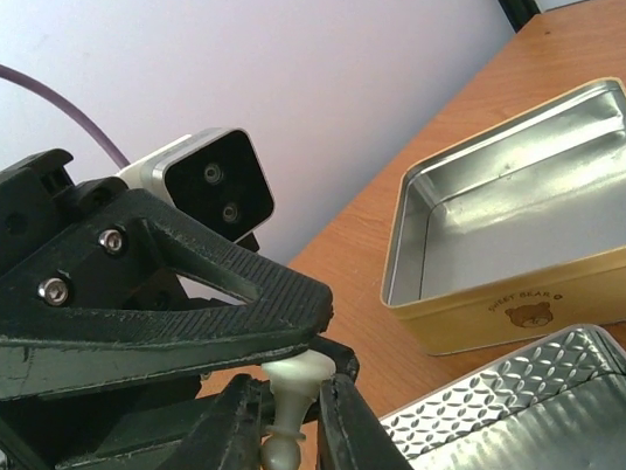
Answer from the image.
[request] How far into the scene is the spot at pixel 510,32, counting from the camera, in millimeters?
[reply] 718 millimeters
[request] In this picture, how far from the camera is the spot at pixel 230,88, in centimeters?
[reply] 58 centimeters
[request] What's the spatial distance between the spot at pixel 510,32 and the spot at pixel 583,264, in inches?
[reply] 23 inches
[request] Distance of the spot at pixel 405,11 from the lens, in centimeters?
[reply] 65 centimeters
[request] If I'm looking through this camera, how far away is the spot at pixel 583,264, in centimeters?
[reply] 25 centimeters
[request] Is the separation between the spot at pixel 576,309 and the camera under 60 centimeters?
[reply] yes
